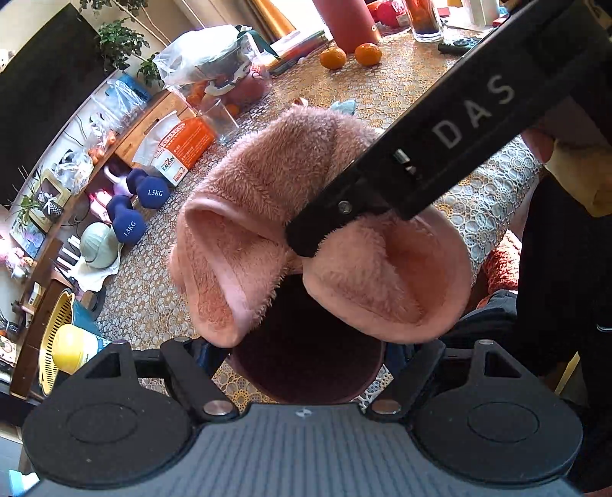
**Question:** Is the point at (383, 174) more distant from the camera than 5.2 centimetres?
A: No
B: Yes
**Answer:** B: Yes

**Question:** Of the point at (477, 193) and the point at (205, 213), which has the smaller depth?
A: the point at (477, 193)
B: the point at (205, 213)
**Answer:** B: the point at (205, 213)

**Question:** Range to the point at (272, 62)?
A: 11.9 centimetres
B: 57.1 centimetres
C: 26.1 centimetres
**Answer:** B: 57.1 centimetres

